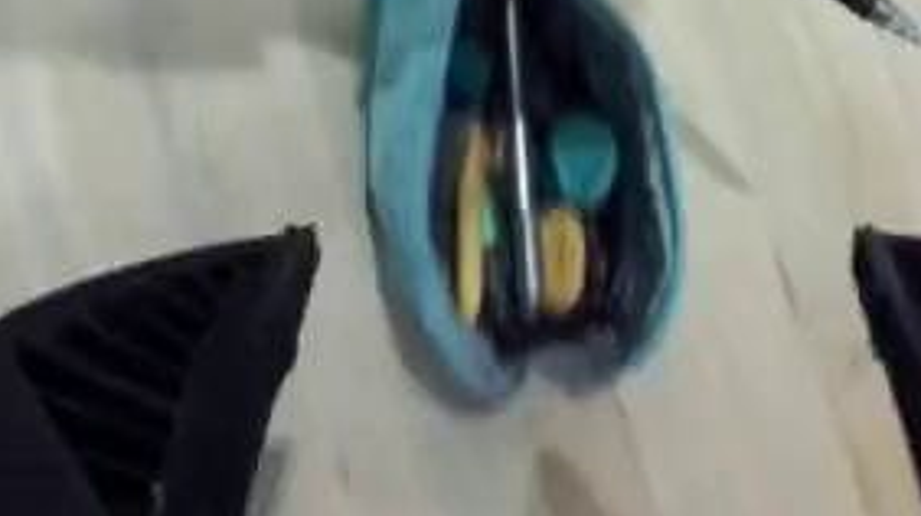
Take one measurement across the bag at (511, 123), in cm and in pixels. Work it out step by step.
Physical size: about 11.4 cm
Edges: (368, 144), (662, 102)
Size in the image = sqrt((662 - 368)^2 + (144 - 102)^2) = 297 px
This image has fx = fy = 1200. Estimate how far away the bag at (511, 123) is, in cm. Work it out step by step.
Depth = focal length * physical size / size in the image = 1200 * 11.4 / 297 = 46.1 cm
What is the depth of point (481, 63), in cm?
49.0
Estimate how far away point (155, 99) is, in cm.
49.0
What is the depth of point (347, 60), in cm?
51.6
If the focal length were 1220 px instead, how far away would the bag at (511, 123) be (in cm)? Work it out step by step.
Depth = focal length * physical size / size in the image = 1220 * 11.4 / 297 = 46.8 cm
